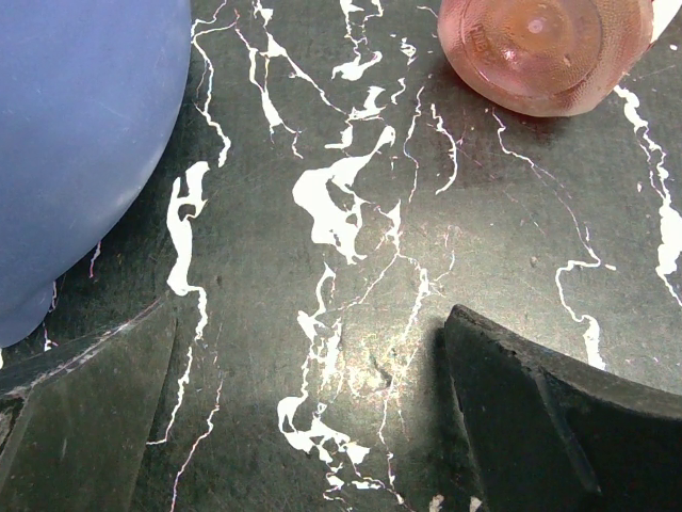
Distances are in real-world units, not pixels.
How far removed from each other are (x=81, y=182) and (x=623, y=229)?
7.06 inches

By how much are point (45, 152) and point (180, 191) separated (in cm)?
7.0

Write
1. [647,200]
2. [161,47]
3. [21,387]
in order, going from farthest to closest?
1. [647,200]
2. [161,47]
3. [21,387]

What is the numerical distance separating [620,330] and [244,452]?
0.130 meters

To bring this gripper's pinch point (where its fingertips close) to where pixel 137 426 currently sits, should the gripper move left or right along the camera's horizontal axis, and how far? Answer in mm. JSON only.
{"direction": "left", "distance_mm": 43}

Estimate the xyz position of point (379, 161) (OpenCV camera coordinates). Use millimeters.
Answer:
(15, -36, 177)

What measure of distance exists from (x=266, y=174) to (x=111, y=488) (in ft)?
0.370

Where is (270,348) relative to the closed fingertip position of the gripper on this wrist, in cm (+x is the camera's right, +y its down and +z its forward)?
(-1.2, 1.0, 0.2)

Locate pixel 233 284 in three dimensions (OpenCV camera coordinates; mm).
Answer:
(-37, 10, 157)

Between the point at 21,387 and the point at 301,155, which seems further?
the point at 301,155

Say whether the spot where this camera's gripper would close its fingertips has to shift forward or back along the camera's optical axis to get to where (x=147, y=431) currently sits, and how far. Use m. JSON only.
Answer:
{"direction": "back", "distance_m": 0.024}

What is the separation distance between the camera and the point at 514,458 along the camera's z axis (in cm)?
9.8

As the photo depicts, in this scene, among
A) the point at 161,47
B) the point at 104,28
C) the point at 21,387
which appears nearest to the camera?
the point at 21,387

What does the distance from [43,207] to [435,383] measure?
12.2cm

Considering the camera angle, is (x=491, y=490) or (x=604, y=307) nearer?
(x=491, y=490)

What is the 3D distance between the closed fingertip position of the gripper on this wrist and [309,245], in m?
0.028

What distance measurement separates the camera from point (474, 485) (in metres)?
0.140

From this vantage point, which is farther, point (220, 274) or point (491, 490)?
point (220, 274)

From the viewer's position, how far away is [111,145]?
11.5 cm

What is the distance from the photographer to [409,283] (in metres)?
0.161

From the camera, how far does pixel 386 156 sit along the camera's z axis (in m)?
0.178

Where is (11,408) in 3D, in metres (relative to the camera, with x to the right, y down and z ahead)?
(-0.053, 0.024, 0.070)

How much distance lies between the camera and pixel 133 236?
16.1 cm

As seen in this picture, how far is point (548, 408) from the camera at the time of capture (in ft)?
0.276

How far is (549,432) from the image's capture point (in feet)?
0.274

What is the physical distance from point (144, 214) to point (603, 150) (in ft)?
0.581

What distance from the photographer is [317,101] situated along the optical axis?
0.609ft
